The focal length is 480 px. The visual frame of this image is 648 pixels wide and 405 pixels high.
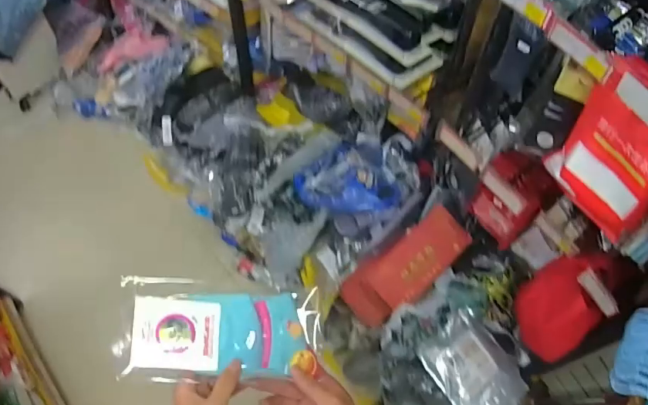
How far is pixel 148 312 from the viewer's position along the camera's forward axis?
456mm

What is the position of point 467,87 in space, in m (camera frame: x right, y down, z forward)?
(0.303, -0.248, 0.946)

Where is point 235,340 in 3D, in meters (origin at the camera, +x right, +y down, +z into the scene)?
(-0.091, 0.144, 0.473)

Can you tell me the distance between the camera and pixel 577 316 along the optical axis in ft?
2.708

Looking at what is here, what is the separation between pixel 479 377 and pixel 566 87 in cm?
69.8

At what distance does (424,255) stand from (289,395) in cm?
67.3

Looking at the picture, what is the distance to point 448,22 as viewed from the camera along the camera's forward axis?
0.923 meters

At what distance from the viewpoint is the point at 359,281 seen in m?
1.185

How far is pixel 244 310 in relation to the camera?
19.24 inches

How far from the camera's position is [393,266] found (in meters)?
1.135

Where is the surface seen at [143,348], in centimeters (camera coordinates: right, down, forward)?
(-18.3, 14.7, 44.2)

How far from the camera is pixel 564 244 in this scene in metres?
0.793

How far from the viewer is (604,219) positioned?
66.9cm

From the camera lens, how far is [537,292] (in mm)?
853
